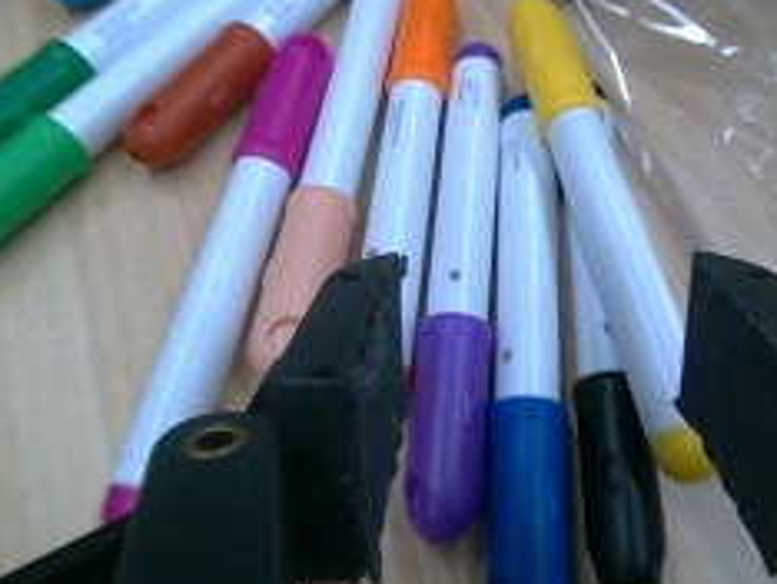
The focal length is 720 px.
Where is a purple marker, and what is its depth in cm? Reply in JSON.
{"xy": [177, 399], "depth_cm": 14.8}
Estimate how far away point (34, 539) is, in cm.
14.6
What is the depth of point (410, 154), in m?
0.18
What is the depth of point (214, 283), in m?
0.16
